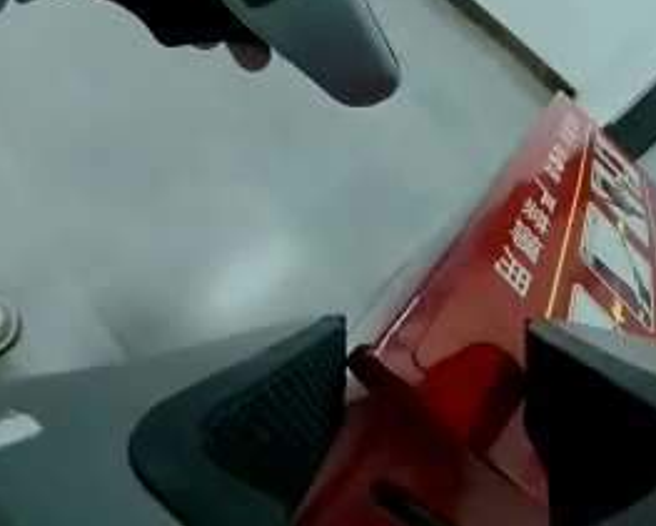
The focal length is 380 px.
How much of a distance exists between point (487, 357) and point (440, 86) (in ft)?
5.073

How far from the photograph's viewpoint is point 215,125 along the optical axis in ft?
2.985

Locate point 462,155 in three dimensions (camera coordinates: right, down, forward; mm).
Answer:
(463, -361, 1213)

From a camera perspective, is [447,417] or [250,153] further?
[250,153]

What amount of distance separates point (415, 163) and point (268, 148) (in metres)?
0.451

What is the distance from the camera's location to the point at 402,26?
153.4 cm

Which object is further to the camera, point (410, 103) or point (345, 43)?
point (410, 103)

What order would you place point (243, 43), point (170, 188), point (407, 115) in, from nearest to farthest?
point (243, 43), point (170, 188), point (407, 115)

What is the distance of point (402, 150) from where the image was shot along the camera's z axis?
1.112 metres

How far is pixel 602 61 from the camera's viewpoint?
5.399ft

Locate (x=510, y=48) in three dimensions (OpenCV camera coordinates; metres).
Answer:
(1.125, -1.328, 1.909)

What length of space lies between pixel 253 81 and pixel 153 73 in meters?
0.276

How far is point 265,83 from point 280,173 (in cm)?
32.8

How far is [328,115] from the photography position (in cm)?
106.7

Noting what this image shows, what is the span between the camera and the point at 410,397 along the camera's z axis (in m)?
0.106

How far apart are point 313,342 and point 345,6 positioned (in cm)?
9.0

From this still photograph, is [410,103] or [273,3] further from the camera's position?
[410,103]

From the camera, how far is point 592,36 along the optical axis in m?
1.585

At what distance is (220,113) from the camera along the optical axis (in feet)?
3.053

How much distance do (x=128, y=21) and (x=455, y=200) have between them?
111.4 cm

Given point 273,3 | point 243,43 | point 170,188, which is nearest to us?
point 273,3

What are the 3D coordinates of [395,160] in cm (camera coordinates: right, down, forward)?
(19.3, -29.7, 107.4)

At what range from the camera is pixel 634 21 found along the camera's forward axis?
4.550 feet
